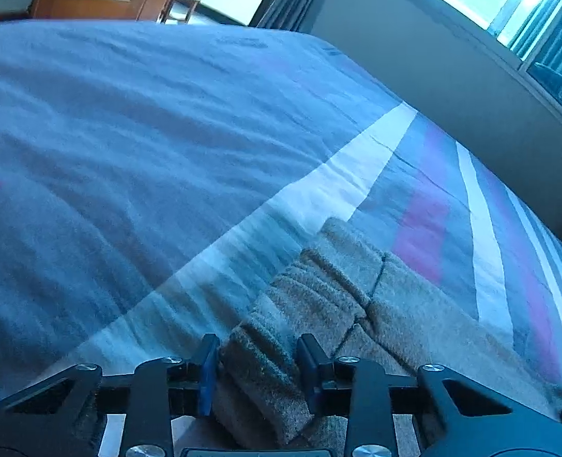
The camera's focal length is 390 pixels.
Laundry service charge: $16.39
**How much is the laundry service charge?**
$16.39

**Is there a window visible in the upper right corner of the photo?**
Yes, there is.

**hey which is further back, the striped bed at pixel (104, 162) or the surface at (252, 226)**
I'd go with the surface at (252, 226).

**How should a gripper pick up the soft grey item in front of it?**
Pinch a raised fold and lift gently.

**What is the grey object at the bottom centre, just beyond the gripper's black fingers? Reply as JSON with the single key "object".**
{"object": "crumpled cloth"}

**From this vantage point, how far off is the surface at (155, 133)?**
About 27.3 cm from the camera.

